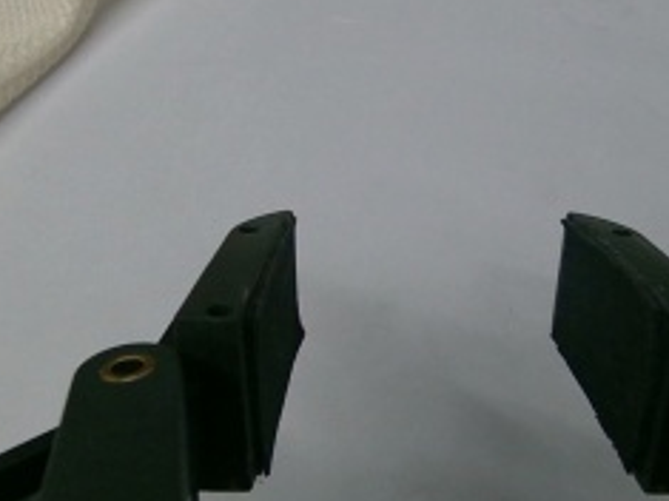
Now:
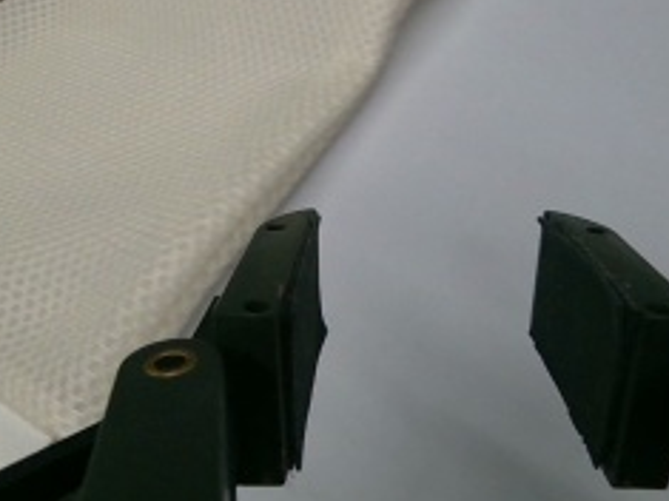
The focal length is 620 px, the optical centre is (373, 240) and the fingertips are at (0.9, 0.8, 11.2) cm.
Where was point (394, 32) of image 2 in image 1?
[91, 3]
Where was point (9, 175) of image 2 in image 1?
out of view
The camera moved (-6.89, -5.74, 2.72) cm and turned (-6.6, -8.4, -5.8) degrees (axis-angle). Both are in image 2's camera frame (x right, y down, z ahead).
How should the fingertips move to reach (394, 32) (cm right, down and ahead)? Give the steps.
Match in image 1: (91, 3)
Lens distortion: small
Corrected for the turn = (91, 3) rotated by (6.6, 8.4, 5.8) degrees = (211, -91)
Shift in x = 211 - 394 = -183 px
Pixels from centre = 211 - 373 = -162 px
Depth = (focal length * move right - pixels from centre * move ahead) / shift = (620 * (-6.89) - (-162) * 2.72) / (-183) = (-4271.8 - (-440.64)) / (-183) = -3831.16 / (-183) = 20.9 cm
Right of the camera = (x - centre x) * depth / focal length = (394 - 373) * 20.9 / 620 = 0.7 cm
Down from the camera = (y - centre y) * depth / focal length = (32 - 240) * 20.9 / 620 = -7.0 cm
From the fingertips = (right, down, depth) - fingertips = (0.7, -7.0, 20.9) - (0.9, 0.8, 11.2) = (-0.2, -7.8, 9.7) cm
Would the fingertips close on that exact spot? no
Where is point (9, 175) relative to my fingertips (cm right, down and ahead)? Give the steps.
Match in image 1: out of view, so can't triangulate
Depth ≈ 20.6 cm
Right of the camera = (x - centre x) * depth / focal length = (9 - 373) * 20.6 / 620 = -12.1 cm
Down from the camera = (y - centre y) * depth / focal length = (175 - 240) * 20.6 / 620 = -2.2 cm
From the fingertips = (right, down, depth) - fingertips = (-12.1, -2.2, 20.6) - (0.9, 0.8, 11.2) = (-13.0, -3.0, 9.4) cm
Would the fingertips close on that exact spot? no
